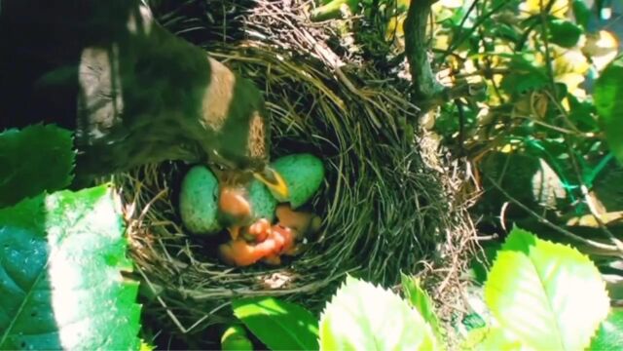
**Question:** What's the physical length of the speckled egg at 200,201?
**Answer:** approx. 2.8 cm

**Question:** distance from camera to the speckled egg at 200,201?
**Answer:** approx. 62.9 cm

